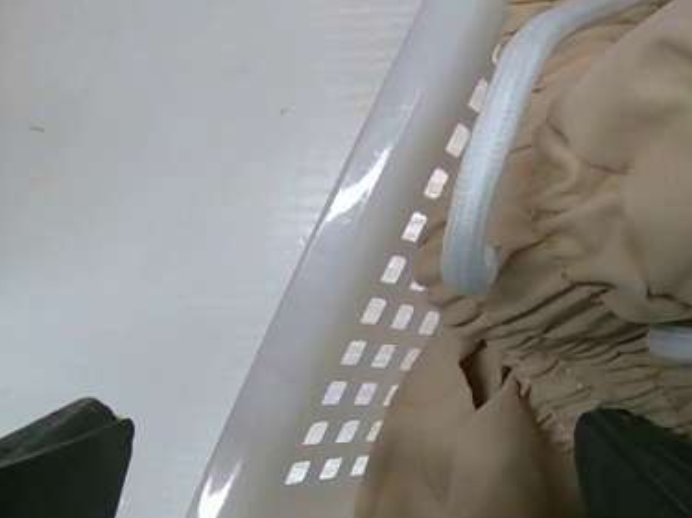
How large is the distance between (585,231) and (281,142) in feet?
0.63

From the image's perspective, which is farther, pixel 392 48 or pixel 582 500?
pixel 392 48

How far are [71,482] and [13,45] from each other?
25.8 cm

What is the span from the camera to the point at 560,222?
108 mm

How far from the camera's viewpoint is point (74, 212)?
12.42 inches

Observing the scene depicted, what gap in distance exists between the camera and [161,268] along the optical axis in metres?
0.30

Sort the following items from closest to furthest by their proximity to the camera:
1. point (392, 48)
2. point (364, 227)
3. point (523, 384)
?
point (523, 384) < point (364, 227) < point (392, 48)

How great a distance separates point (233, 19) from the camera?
29.6cm

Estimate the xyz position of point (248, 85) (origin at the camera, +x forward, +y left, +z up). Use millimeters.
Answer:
(292, 35, 62)

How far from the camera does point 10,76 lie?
1.081 feet

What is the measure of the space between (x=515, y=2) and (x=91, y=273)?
0.22 metres

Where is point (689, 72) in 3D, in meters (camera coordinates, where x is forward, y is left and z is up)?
(0.095, -0.041, 0.022)

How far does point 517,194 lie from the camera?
11.5 centimetres

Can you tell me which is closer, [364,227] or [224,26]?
[364,227]

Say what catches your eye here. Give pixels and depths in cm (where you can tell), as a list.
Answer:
- white hanger (523,58)
- basket (362,343): 17.6 cm

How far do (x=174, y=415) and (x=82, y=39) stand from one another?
0.494ft

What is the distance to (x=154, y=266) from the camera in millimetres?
302

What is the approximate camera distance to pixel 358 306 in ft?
0.56
